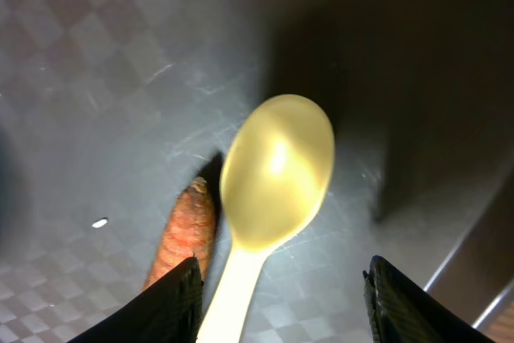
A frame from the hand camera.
How much higher or lower than the tool line is the pale yellow spoon, as seen by the wrist camera? I need it in cm. Use a full sentence.
In the gripper's own frame, the pale yellow spoon's up/down displacement from the approach line is 3.8 centimeters up.
Estimate the camera's range to the pale yellow spoon. I need it in cm. Use a full sentence.
The camera is separated from the pale yellow spoon by 8.4 centimeters.
